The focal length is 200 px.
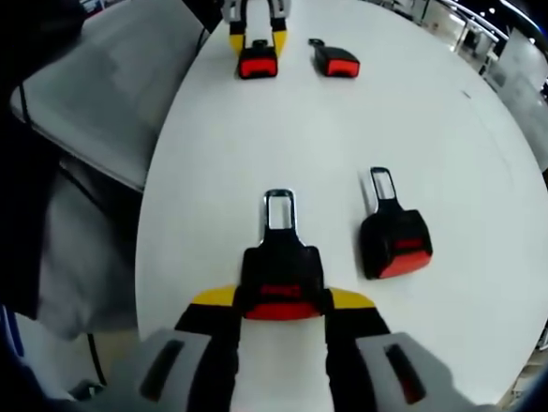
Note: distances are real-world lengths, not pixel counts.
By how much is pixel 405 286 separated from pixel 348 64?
0.26 meters

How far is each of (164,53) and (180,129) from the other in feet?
0.57

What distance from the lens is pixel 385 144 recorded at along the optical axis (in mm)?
171

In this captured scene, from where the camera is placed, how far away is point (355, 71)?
20.3cm

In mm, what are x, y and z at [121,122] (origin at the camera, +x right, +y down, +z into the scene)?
(-162, -87, 149)

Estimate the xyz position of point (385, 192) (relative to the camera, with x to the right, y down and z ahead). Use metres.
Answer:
(0.095, -0.011, 0.150)

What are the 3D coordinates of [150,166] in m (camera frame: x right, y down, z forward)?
(-0.125, -0.039, 0.169)

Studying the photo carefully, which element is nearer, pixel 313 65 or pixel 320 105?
pixel 320 105

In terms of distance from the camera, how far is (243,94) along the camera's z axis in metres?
0.20

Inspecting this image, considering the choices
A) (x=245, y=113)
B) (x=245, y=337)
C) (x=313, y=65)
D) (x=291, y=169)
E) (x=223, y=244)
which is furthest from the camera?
(x=313, y=65)

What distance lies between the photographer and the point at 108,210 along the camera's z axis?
15.9cm

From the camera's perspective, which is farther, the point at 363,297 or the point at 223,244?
the point at 223,244

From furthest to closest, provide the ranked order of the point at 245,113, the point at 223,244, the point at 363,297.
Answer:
1. the point at 245,113
2. the point at 223,244
3. the point at 363,297

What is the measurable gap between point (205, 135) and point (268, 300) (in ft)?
0.52

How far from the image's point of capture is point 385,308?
116 mm

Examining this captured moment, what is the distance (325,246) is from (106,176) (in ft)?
0.69

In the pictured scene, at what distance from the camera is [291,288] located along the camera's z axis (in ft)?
0.34

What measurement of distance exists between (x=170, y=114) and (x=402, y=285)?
0.30m

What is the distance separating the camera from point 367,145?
6.69 inches

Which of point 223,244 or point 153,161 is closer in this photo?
point 223,244

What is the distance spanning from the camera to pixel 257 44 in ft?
0.84

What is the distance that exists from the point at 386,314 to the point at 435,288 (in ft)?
0.18

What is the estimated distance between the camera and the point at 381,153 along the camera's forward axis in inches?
6.55
